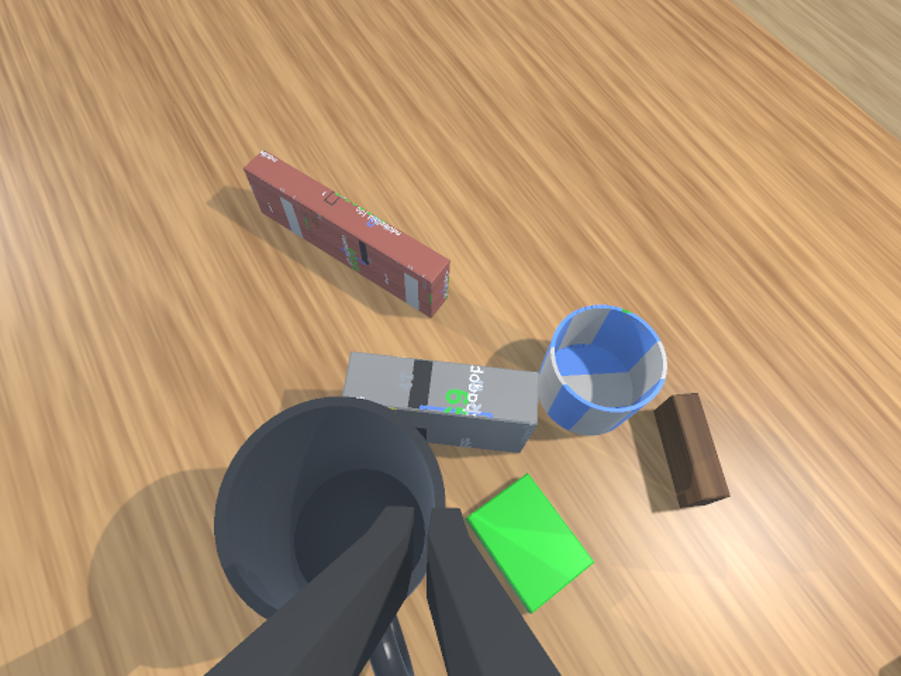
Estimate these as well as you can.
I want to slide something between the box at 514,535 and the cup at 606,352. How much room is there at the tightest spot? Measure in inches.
~1.3 inches
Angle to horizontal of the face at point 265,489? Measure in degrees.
~88 degrees
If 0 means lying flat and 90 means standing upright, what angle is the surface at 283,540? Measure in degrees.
~86 degrees
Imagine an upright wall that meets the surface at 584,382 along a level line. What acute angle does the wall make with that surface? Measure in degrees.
~90 degrees
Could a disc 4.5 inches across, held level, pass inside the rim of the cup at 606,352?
no
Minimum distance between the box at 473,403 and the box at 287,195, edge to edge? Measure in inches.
~1.9 inches
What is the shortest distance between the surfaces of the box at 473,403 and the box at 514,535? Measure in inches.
~0.5 inches
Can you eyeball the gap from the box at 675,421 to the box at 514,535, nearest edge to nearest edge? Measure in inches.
~2.2 inches
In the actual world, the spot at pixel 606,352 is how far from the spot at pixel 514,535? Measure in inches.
~4.5 inches
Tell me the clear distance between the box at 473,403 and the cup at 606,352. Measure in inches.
~0.4 inches
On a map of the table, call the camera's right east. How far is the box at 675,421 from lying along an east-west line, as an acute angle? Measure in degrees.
~84 degrees
